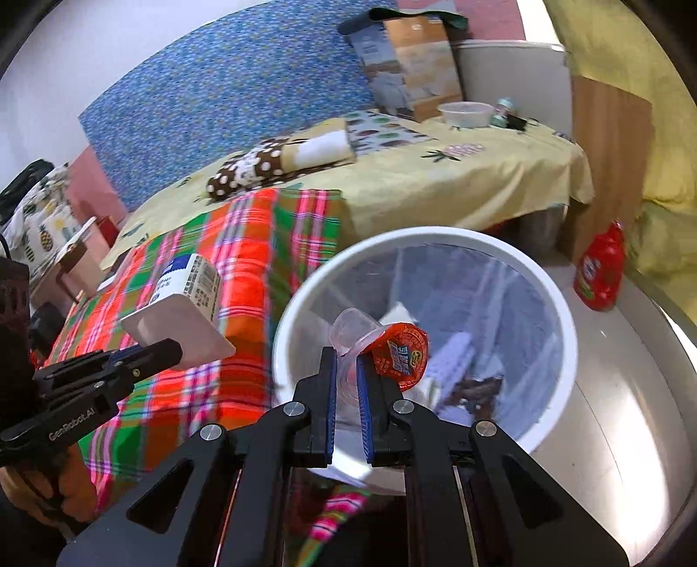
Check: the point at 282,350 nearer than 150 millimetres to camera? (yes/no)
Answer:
No
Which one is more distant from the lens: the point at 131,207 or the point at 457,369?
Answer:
The point at 131,207
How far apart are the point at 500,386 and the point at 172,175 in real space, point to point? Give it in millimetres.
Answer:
1705 millimetres
